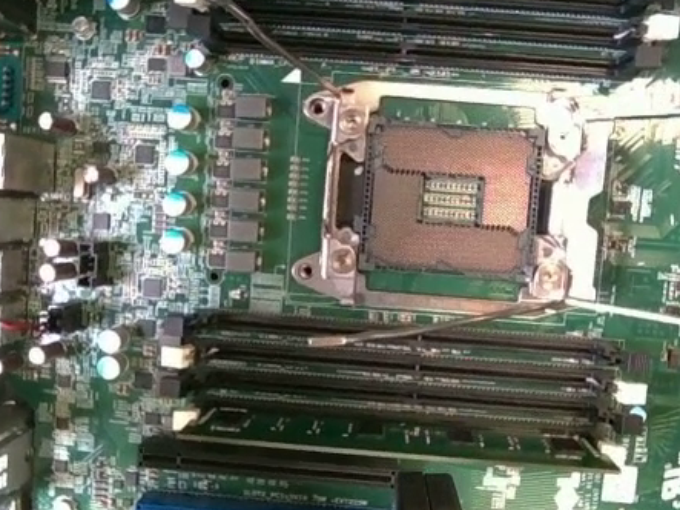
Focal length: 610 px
| distance the bare CPU socket at pixel (442, 197) to the ram at pixel (343, 430) | 85mm |
| the bare CPU socket at pixel (442, 197) distance from viewpoint | 205mm |
| d(point (45, 229), point (659, 446)) | 230mm |
